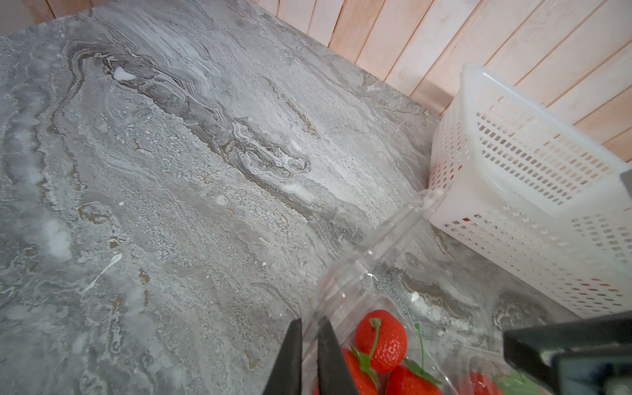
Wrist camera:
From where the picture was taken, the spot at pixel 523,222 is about 20.4 centimetres away.
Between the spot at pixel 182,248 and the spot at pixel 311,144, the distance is 18.3 centimetres.
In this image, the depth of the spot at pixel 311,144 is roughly 28.6 centimetres.
